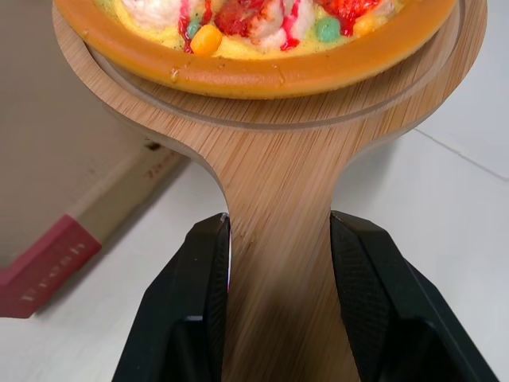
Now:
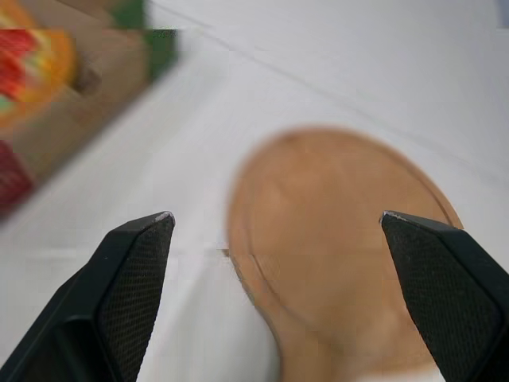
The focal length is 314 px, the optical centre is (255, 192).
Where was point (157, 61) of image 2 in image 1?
hidden
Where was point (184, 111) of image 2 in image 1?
hidden
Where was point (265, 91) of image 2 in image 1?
hidden
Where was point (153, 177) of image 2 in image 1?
hidden
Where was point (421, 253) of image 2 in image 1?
on the gripper
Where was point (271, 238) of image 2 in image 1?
hidden
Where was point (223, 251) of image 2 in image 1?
hidden
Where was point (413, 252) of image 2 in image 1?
on the gripper
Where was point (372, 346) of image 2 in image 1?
out of view
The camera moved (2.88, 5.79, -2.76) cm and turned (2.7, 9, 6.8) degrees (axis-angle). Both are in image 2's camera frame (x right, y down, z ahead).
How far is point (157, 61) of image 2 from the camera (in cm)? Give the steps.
Match in image 1: hidden, so can't triangulate
Depth by eye ≈ 24.7 cm
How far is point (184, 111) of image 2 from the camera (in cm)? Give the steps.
Match in image 1: hidden, so can't triangulate
Depth by eye ≈ 24.6 cm
